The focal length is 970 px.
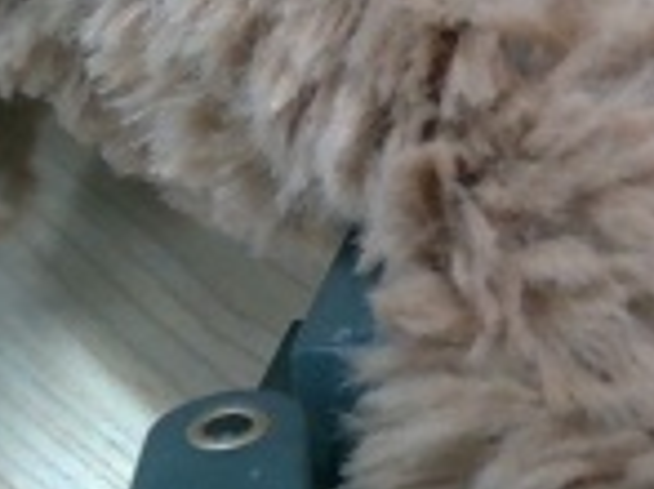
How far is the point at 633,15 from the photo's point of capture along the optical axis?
65 millimetres

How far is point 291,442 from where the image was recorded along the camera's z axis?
70 mm

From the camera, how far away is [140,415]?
0.539 ft

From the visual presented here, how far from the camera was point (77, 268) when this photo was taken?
7.53 inches

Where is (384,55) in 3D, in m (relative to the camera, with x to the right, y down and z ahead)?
(0.004, -0.014, 0.072)

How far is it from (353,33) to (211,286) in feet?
0.347

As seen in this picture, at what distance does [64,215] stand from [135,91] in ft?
0.378

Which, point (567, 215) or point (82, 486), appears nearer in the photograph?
point (567, 215)

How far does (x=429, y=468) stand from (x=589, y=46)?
3.1 centimetres

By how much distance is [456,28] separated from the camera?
6.9cm

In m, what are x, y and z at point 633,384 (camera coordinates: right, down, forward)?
(0.020, 0.009, 0.061)

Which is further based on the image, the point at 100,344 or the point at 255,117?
the point at 100,344

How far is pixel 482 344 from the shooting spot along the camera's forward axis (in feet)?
0.218

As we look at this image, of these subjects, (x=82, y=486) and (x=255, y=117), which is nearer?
(x=255, y=117)

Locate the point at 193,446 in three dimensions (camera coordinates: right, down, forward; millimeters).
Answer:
(-9, 14, 72)

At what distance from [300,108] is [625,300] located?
0.030 meters

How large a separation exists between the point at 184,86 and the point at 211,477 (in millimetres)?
36

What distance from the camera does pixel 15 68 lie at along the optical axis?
0.109m

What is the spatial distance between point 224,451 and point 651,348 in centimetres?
3.0

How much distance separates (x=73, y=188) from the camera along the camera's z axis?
0.673 feet

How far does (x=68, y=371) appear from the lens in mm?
177
